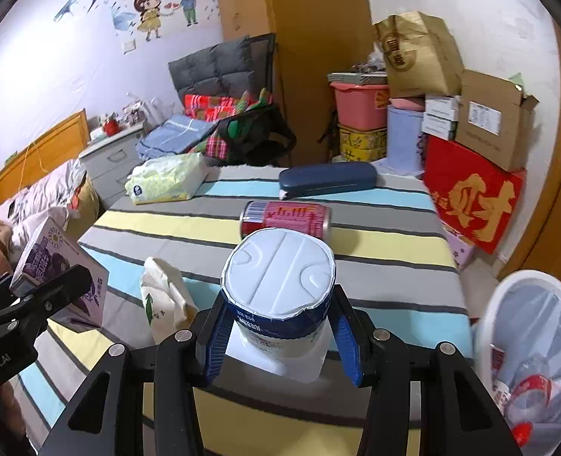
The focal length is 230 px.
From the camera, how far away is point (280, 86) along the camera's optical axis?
31.86 inches

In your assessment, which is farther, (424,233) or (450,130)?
(450,130)

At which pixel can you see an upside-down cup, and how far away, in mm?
(279, 285), 85 mm

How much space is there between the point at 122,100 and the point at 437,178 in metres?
1.75

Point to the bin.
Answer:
(489,323)

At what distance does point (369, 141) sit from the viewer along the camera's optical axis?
0.88m

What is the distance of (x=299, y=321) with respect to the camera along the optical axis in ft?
0.26

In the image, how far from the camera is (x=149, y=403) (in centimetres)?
12.2

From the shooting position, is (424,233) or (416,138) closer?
(424,233)

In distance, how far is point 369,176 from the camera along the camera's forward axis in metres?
0.31

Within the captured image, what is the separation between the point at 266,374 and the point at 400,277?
0.15m

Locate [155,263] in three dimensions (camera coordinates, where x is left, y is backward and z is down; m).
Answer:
(0.104, -0.172, 0.029)

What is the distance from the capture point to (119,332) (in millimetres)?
175

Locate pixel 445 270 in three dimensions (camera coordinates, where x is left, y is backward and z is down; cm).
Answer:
(-16.9, -19.2, 4.2)

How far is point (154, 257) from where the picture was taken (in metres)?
0.26

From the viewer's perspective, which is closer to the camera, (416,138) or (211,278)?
(211,278)

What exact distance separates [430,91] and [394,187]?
1.800 feet

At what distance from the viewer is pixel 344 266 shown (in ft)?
0.71

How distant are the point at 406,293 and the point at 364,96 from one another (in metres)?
0.84
